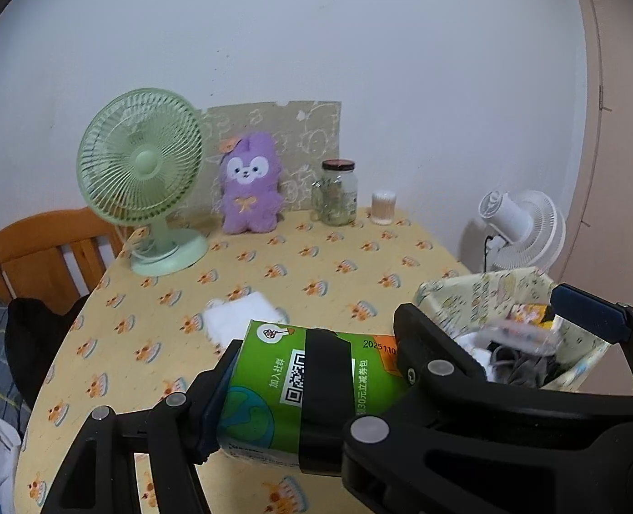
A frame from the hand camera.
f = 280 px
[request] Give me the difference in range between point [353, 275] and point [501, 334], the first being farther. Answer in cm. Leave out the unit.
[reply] 20.1
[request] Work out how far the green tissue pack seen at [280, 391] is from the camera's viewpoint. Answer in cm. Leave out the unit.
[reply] 8.3
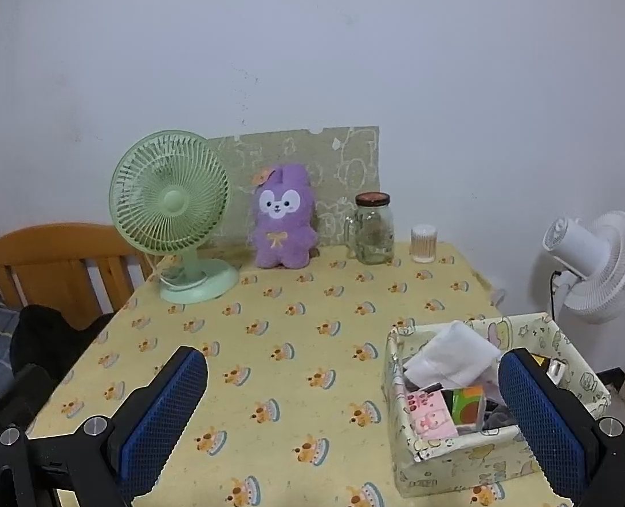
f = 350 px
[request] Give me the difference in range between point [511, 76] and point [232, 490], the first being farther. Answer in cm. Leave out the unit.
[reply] 36.6
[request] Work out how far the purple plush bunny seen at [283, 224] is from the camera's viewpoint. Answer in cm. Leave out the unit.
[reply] 73.5
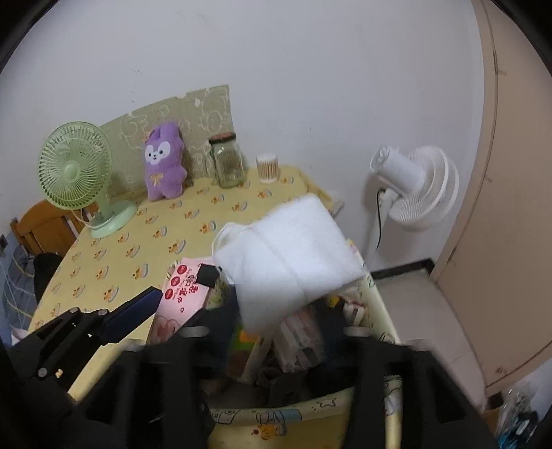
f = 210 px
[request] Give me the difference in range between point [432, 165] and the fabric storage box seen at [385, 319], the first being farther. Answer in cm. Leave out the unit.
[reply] 34.6
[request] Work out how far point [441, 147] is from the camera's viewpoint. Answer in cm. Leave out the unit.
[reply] 65.1
